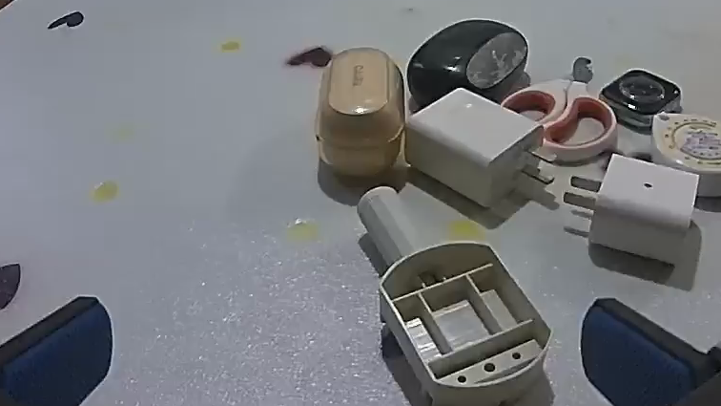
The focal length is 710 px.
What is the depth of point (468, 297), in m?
0.254
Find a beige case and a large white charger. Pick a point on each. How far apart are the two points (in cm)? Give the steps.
Beige case: at (360, 111), depth: about 31.9 cm
Large white charger: at (475, 144), depth: about 30.7 cm
Difference in the image plane: about 5.2 cm
Depth difference = 31.9 - 30.7 = 1.2 cm
Total distance = sqrt(difference in the image plane^2 + depth difference^2) = sqrt(5.2^2 + 1.2^2) = 5.3 cm
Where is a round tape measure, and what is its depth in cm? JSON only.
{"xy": [702, 149], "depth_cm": 31.0}
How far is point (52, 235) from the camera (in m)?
0.315
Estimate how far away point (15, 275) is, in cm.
29.4
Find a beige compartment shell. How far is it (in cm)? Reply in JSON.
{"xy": [465, 326], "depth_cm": 24.5}
